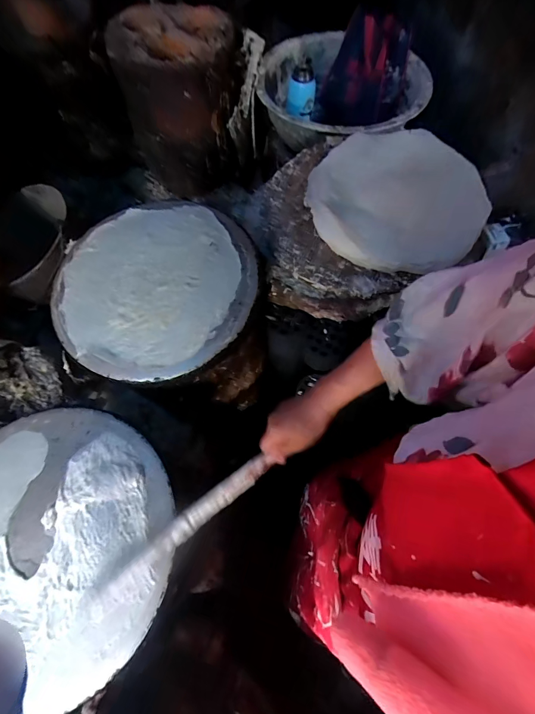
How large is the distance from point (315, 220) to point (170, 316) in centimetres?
33.9

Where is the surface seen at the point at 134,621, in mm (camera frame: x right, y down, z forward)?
(-170, 337, 431)

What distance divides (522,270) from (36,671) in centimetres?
67.8

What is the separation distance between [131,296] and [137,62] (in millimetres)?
678

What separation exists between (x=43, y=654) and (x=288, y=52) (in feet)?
4.71

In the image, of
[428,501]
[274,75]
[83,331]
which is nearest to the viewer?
[428,501]

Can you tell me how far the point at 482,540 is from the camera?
19.6 cm

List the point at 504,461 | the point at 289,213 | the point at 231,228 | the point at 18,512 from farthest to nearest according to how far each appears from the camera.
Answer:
the point at 289,213, the point at 231,228, the point at 18,512, the point at 504,461

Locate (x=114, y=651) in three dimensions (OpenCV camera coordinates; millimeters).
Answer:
(-191, 368, 422)

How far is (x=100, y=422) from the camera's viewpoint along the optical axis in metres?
0.53

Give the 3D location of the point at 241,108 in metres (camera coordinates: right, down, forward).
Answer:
(-0.074, -0.712, 0.967)

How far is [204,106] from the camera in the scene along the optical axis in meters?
0.93

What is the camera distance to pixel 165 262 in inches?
24.04

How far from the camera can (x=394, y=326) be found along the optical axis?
39.9 centimetres

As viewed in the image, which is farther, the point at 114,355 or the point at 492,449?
the point at 114,355

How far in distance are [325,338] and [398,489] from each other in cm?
49.8

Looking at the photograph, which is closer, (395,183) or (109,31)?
(395,183)

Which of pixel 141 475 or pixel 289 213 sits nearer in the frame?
pixel 141 475

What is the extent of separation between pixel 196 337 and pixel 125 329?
12.1 centimetres

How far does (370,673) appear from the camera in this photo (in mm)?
200

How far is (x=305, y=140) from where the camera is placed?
0.94 meters

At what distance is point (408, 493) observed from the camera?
257mm

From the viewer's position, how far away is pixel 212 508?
469mm
